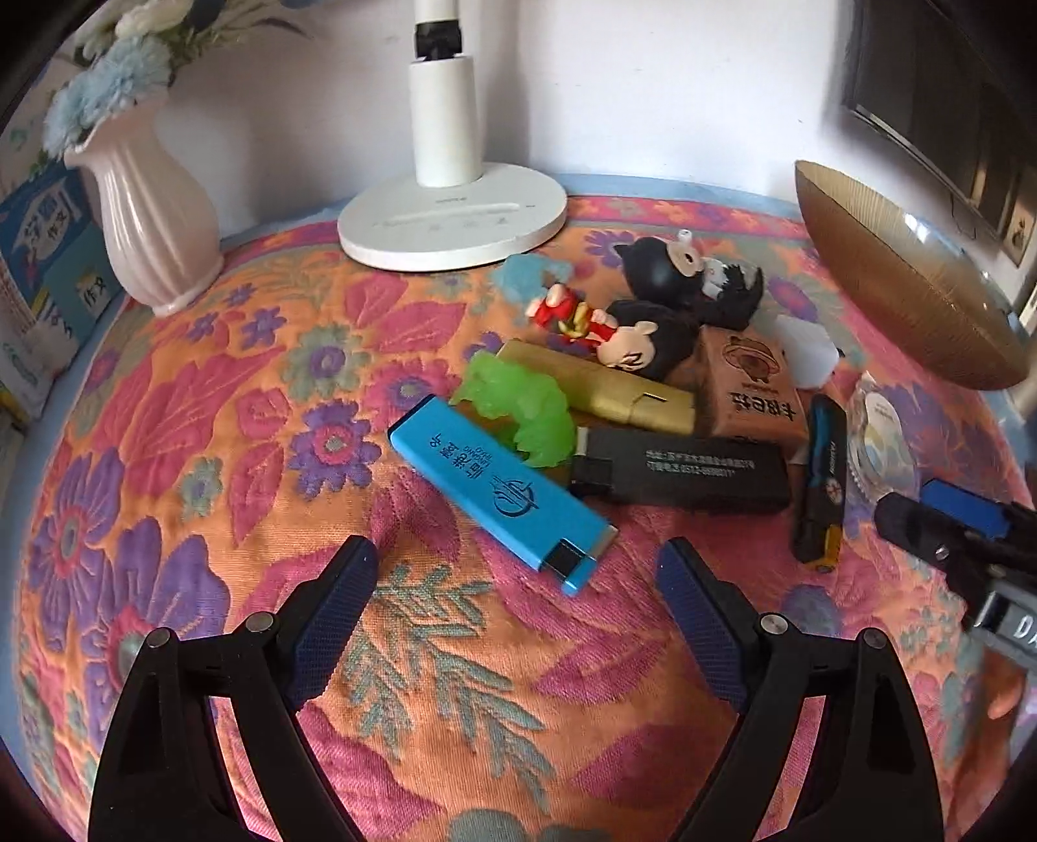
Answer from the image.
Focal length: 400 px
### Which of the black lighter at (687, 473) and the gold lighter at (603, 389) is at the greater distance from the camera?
the gold lighter

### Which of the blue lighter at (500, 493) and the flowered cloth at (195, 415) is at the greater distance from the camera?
the flowered cloth

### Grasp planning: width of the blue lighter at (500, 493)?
about 2.4 centimeters

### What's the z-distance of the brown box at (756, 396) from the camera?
about 13.1 centimeters

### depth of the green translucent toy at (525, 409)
about 12.7 centimeters

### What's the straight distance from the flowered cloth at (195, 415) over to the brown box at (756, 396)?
about 24.9 centimeters

